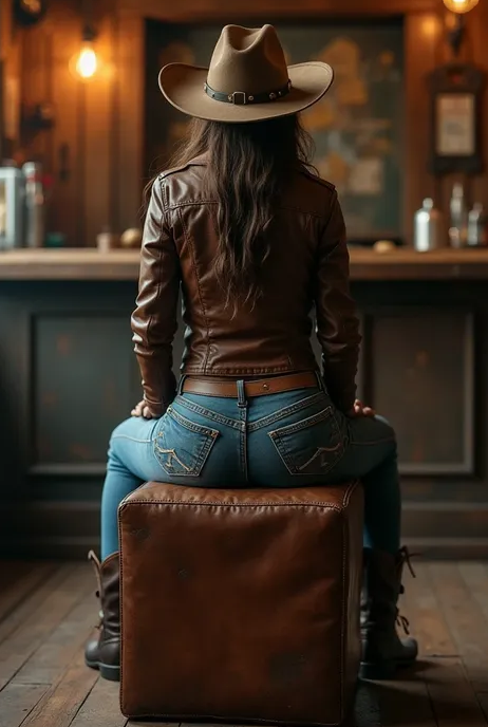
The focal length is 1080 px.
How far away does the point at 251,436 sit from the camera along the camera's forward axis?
2.05m

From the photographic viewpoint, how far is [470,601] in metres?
2.95

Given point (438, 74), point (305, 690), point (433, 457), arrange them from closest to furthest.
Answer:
point (305, 690), point (433, 457), point (438, 74)

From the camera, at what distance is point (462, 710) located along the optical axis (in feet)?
7.00

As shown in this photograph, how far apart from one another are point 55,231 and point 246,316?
3.14m

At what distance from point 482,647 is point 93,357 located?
1.55 metres

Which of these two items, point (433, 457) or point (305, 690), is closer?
point (305, 690)

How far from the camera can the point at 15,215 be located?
3.93 metres

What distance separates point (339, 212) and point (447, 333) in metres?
1.39

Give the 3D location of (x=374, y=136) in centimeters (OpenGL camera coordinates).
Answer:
(61, 105, -504)

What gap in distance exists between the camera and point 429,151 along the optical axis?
16.1 feet

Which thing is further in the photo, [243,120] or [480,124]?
[480,124]

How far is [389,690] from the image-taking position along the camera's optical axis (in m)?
2.26

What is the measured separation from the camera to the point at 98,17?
195 inches

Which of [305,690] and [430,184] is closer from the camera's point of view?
[305,690]

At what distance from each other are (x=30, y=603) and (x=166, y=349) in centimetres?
108

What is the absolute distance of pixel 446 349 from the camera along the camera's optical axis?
3.44m

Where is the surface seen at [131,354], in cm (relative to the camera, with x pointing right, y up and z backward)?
(-36, 3, -347)

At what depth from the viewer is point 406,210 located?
4.96 metres

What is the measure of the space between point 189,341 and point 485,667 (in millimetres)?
991

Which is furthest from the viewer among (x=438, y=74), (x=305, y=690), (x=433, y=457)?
(x=438, y=74)

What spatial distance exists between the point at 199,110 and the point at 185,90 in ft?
0.41

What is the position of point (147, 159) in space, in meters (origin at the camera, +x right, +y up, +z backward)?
(-0.45, 0.95, -5.06)
